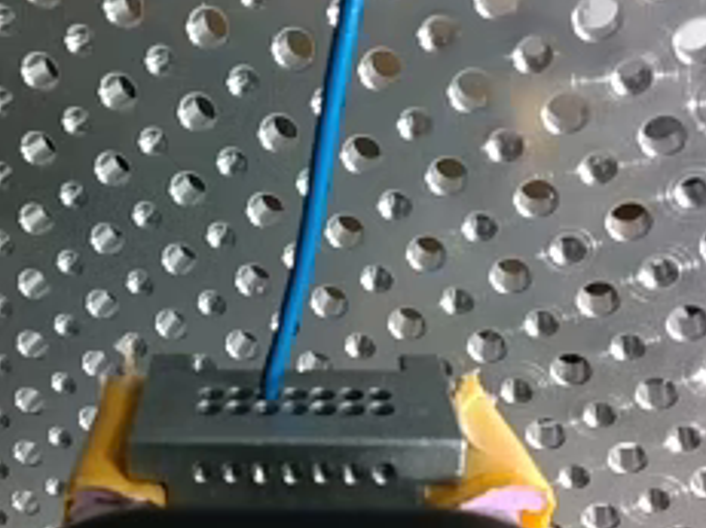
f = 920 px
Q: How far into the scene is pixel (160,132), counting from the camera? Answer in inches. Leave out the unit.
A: 8.7
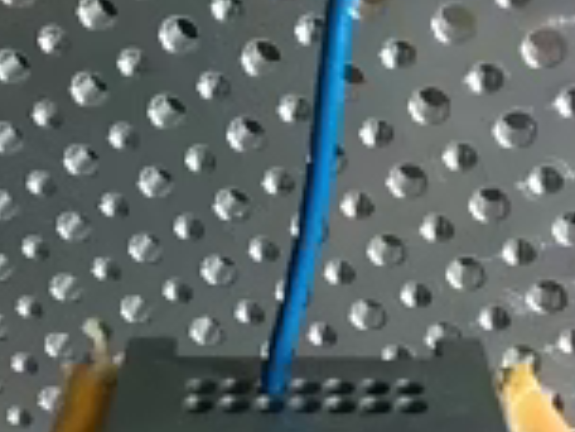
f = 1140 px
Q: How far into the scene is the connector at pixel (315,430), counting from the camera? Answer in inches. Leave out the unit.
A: 4.5
